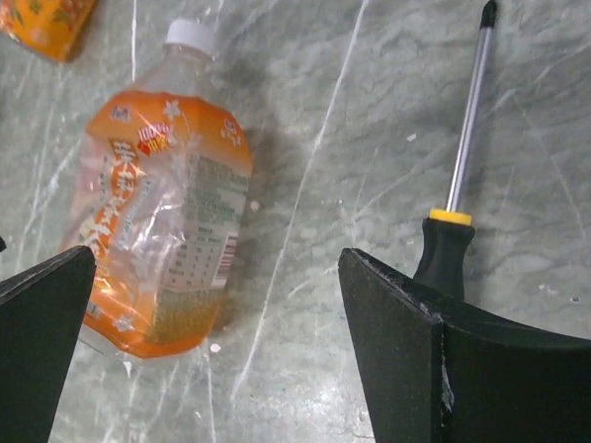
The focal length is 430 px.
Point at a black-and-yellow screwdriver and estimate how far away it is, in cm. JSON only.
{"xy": [448, 224], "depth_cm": 18.3}
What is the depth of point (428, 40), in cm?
21.2
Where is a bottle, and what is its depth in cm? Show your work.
Pixel: (165, 156)
Edge pixels: (126, 358), (195, 23)
Size in the image = sqrt((195 - 126)**2 + (358 - 23)**2) = 342 px
Real size ~ 19.6 cm
Depth = focal length * real size / size in the image = 430 * 19.6 / 342 = 24.6 cm
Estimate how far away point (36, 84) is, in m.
0.44
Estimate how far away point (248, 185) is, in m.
0.27
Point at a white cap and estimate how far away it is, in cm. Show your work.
Pixel: (189, 33)
Edge pixels: (169, 29), (216, 42)
Size in the image = sqrt((216 - 169)**2 + (42 - 29)**2) = 49 px
Real size ~ 2.9 cm
Depth = focal length * real size / size in the image = 430 * 2.9 / 49 = 25.4 cm
